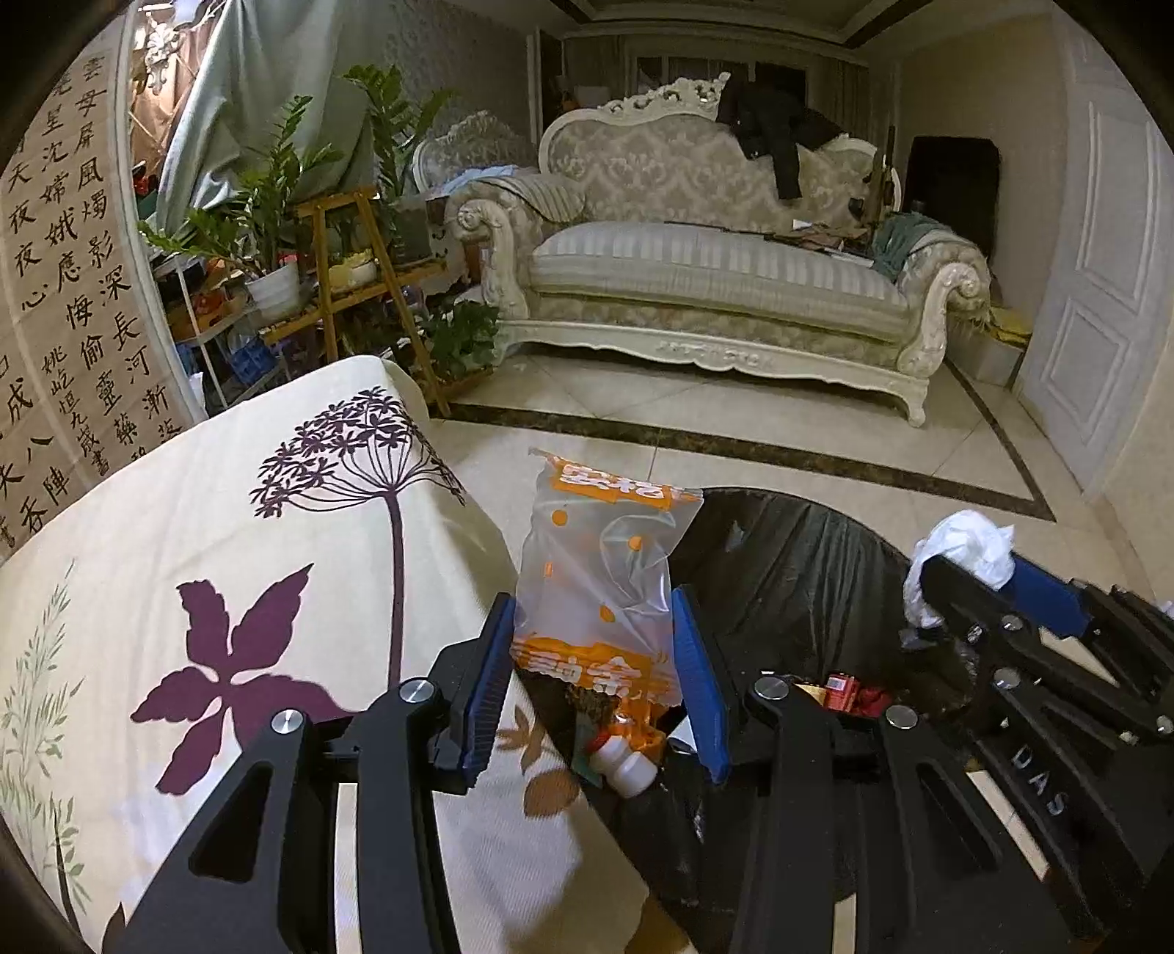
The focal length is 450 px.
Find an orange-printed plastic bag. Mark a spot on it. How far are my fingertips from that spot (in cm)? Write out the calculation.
Where the fingertips would meet: pixel (591, 610), depth ≈ 13.1 cm
Orange-printed plastic bag: pixel (593, 621), depth ≈ 11.0 cm
Forward = object depth − fingertip depth = 11.0 − 13.1 = -2.1 cm
Right of the fingertips ≈ 0.0 cm
Down from the fingertips ≈ -0.3 cm
Straight-line distance = √(forward² + right² + down²) = √((-2.1)² + 0.0² + (-0.3)²) = 2.1 cm
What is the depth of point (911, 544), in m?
0.95
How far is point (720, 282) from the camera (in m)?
1.22
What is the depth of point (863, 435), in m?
1.29
